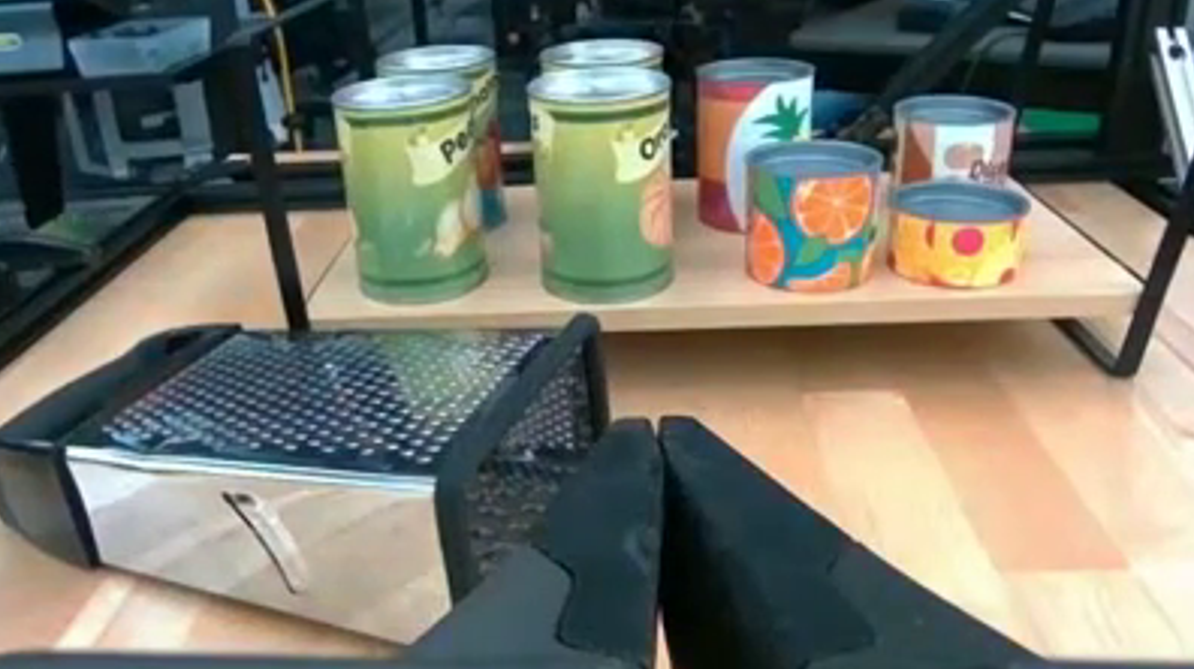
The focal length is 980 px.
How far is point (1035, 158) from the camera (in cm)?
75.5
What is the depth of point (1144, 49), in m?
0.684
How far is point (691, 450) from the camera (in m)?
0.095
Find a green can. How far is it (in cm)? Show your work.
Location: (598, 109)
Endpoints: (597, 71), (611, 300)
Span in the image = √((611 − 597)² + (300 − 71)²) = 229 px
Actual span ≈ 10.5 cm
Depth = focal length × actual span / span in the image = 980 × 10.5 / 229 = 44.9 cm
